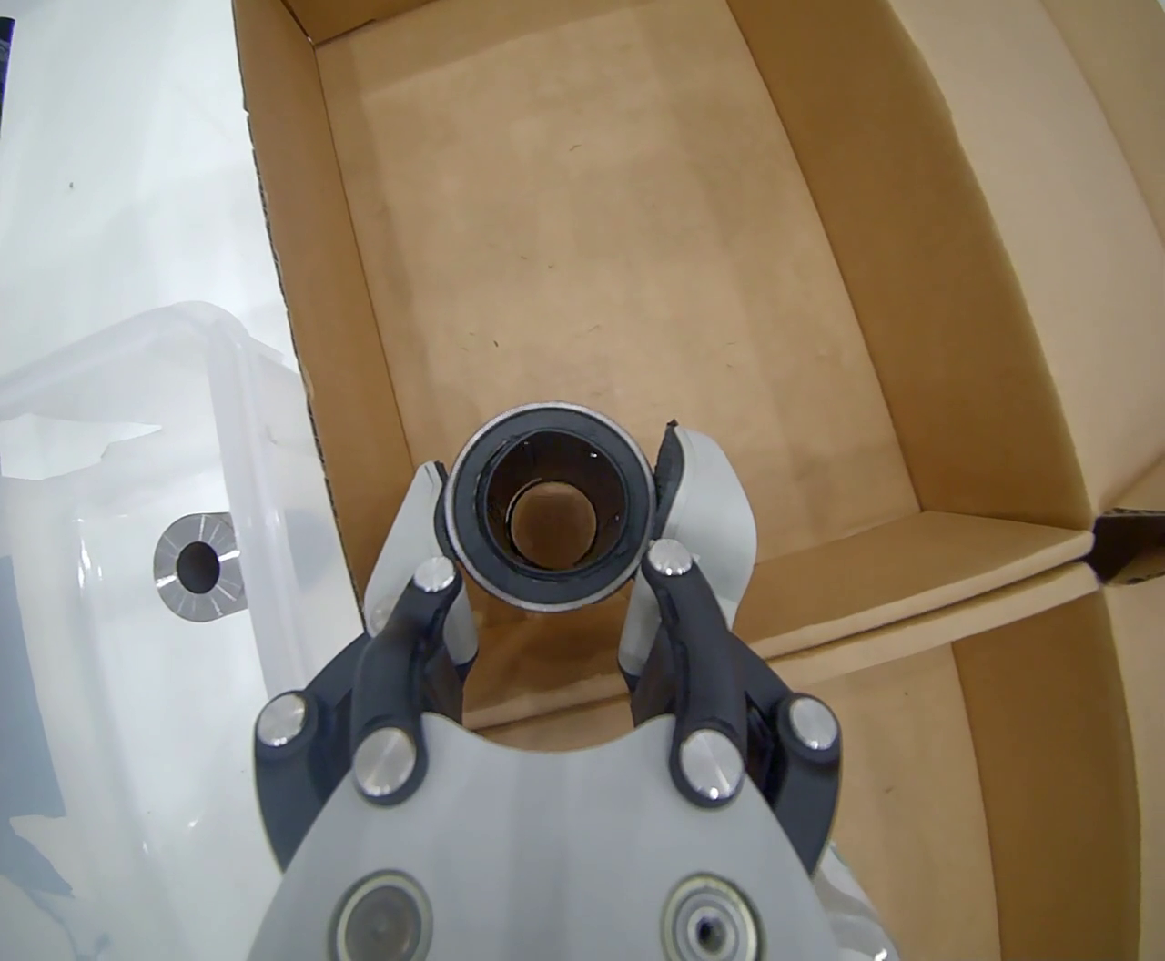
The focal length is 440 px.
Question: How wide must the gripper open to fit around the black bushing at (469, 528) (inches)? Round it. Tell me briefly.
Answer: I'd put it at 2 inches.

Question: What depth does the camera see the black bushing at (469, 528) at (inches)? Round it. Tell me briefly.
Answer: Approximately 4 inches.

